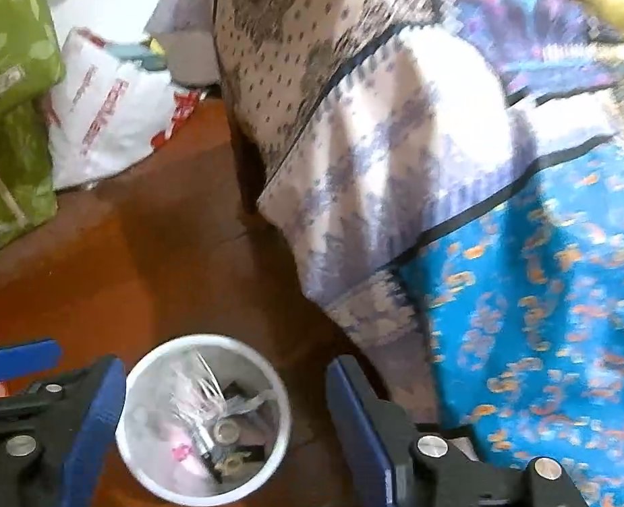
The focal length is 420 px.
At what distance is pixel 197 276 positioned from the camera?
0.69 metres

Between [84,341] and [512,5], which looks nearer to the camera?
[512,5]

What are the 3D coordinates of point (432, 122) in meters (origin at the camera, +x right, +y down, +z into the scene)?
(0.070, -0.072, 0.220)

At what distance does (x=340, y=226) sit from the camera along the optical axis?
28.0 centimetres

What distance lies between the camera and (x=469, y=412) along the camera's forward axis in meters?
0.22

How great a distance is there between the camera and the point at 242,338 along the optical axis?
637mm

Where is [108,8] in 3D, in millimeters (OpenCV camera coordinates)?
(-446, -591, 771)

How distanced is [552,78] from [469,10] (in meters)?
0.08

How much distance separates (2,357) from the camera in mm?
155

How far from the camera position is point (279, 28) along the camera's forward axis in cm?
29.7

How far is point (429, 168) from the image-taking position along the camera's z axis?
0.742 ft

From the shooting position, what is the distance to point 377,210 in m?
0.26

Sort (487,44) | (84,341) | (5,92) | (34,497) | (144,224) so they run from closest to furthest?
(34,497) < (487,44) < (5,92) < (84,341) < (144,224)

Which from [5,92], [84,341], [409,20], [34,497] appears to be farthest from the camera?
[84,341]

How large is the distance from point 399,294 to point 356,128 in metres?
0.11

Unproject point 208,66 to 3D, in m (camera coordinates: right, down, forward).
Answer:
(-0.122, -0.240, 0.481)

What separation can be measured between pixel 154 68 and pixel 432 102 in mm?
769

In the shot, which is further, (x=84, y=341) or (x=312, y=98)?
(x=84, y=341)

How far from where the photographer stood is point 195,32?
42.8 cm

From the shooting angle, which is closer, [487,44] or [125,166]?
[487,44]

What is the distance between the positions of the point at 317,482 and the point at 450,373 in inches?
15.88

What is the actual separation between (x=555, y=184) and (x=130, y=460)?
0.43m

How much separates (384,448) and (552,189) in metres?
0.19
